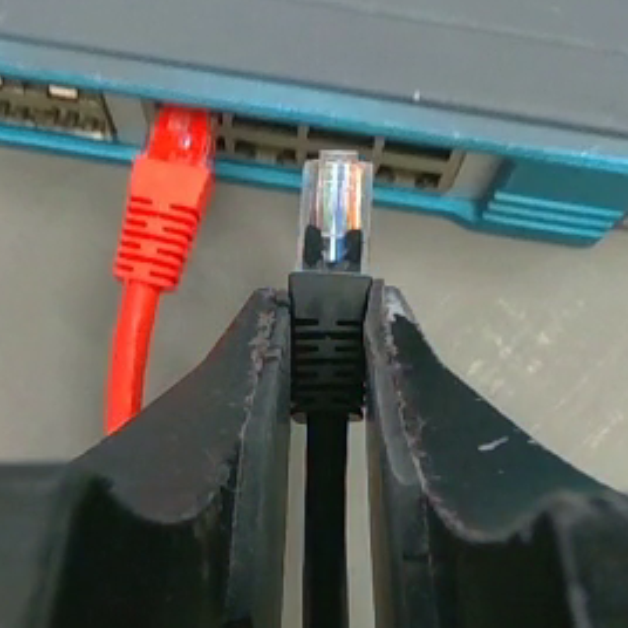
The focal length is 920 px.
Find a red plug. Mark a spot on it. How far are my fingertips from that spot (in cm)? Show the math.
Where the fingertips would meet: pixel (327, 311), depth: about 14.9 cm
Red plug: pixel (172, 169), depth: about 16.0 cm
Ahead = object depth - fingertip depth = 16.0 - 14.9 = 1.1 cm
Right of the fingertips: about -2.7 cm
Down from the fingertips: about -2.3 cm
Distance = sqrt(ahead^2 + right^2 + down^2) = sqrt(1.1^2 + (-2.7)^2 + (-2.3)^2) = 3.7 cm
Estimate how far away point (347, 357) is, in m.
0.137
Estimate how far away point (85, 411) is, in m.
0.175
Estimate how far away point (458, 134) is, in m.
0.156
